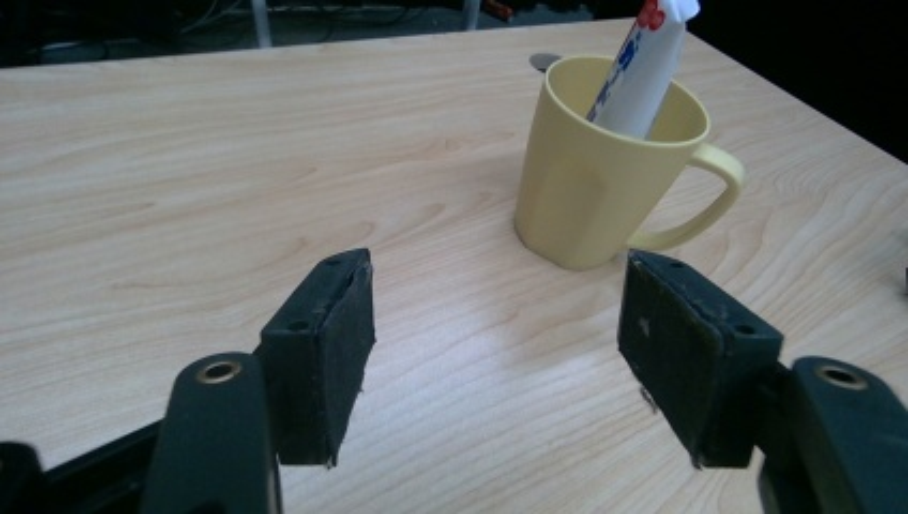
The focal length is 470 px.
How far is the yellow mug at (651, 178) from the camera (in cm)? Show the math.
Physical span ≈ 10.9 cm
Endpoints: (528, 148), (734, 199)
Span in the image = √((734 - 528)² + (199 - 148)²) = 212 px
Distance = focal length · physical span / span in the image = 470 · 10.9 / 212 = 24.2 cm
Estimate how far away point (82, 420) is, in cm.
19.3
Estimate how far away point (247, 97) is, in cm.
36.1
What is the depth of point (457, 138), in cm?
36.7
